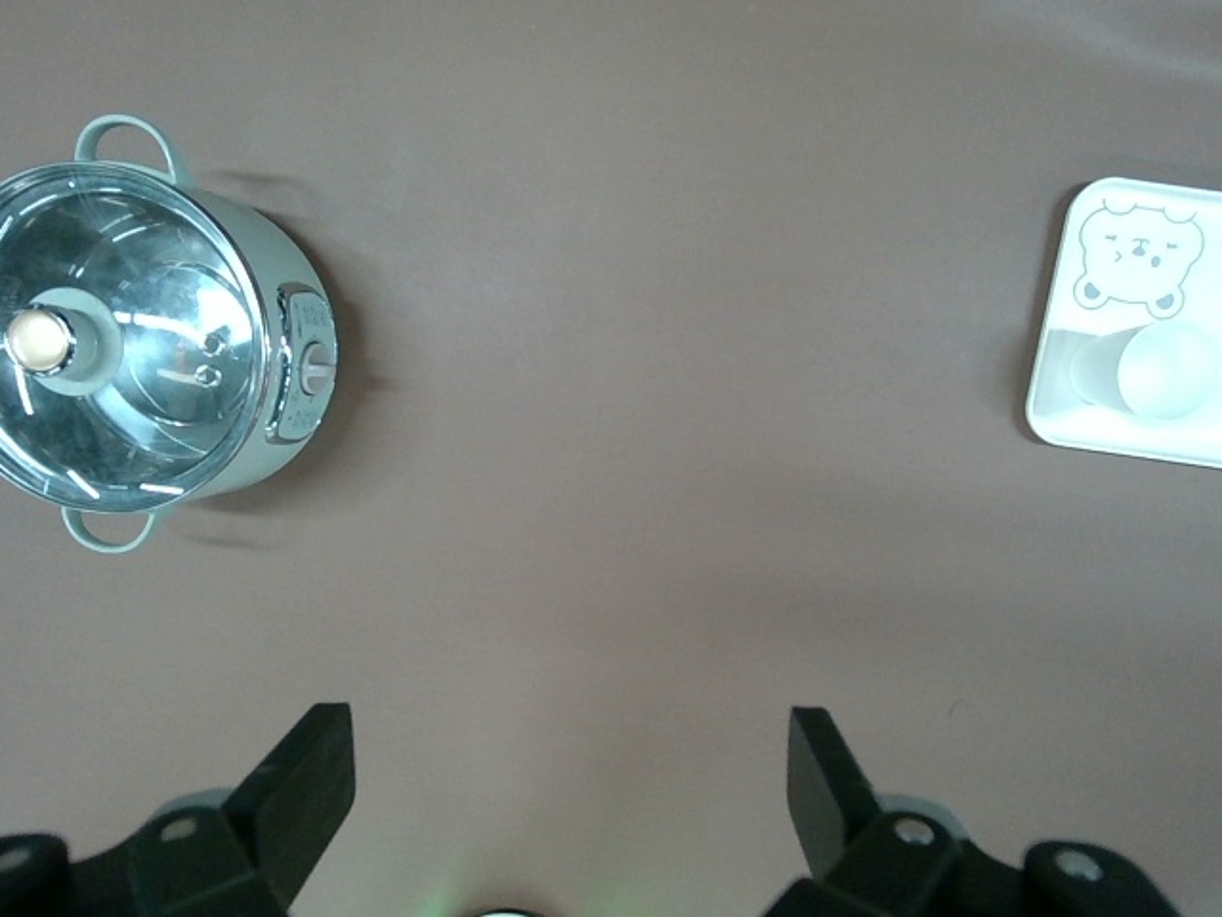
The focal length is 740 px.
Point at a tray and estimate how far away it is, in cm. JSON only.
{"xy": [1127, 230], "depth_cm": 60.8}
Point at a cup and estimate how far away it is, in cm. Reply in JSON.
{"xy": [1163, 369], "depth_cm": 57.3}
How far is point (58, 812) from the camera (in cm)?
70.9
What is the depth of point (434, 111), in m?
0.615
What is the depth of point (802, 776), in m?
0.142
